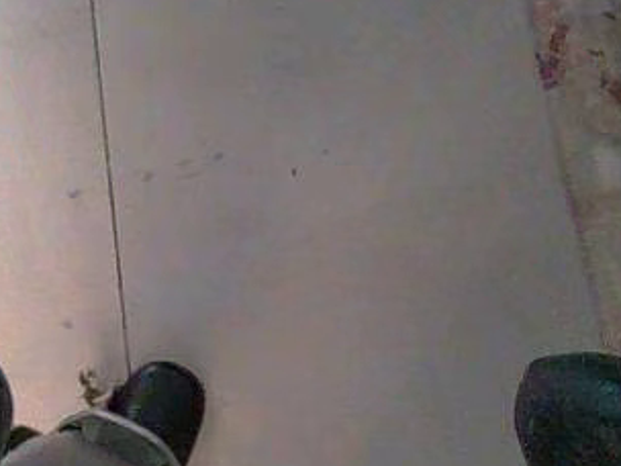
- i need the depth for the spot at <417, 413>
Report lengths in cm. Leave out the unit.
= 63.8
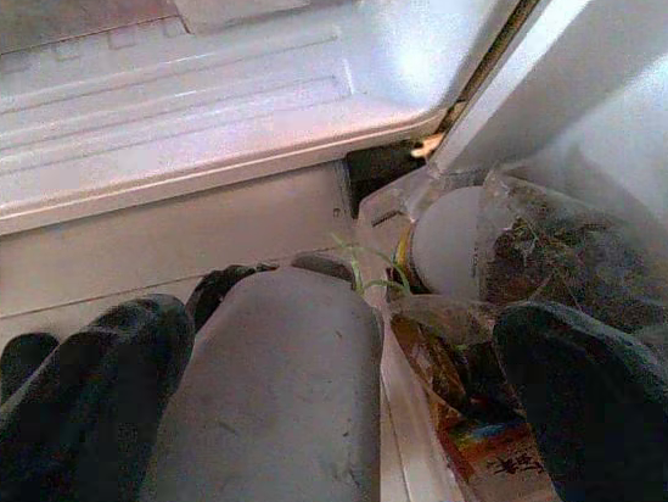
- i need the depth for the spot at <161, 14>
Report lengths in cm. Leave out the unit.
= 40.6
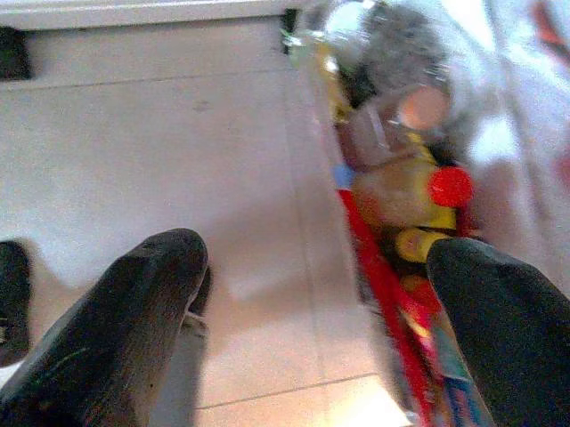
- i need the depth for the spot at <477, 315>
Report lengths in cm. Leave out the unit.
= 7.9
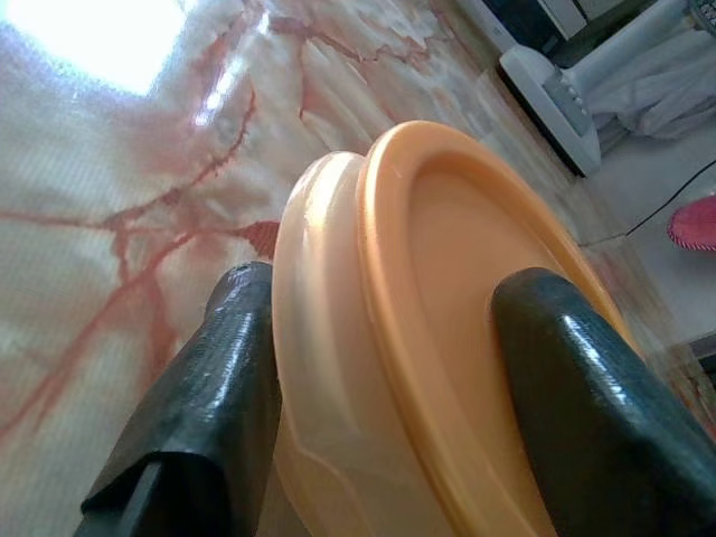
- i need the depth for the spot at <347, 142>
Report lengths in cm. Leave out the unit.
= 20.8
